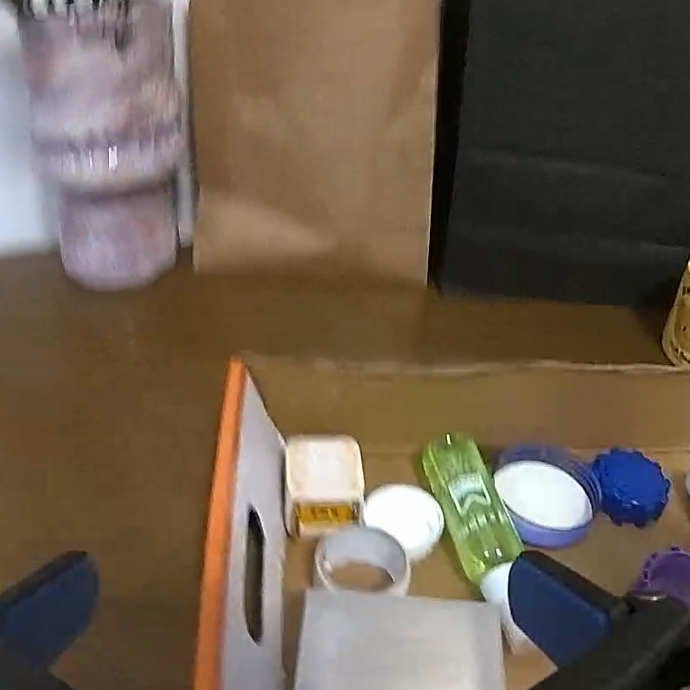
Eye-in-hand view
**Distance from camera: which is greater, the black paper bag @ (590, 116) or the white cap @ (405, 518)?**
I think the black paper bag.

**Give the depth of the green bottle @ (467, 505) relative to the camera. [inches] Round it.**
12in or so.

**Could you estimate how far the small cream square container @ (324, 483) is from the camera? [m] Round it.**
Roughly 0.32m from the viewpoint.

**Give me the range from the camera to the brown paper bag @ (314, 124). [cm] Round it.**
Maybe 50cm.

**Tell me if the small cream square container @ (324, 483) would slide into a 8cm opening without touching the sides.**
yes

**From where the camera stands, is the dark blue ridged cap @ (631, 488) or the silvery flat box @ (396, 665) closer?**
It's the silvery flat box.

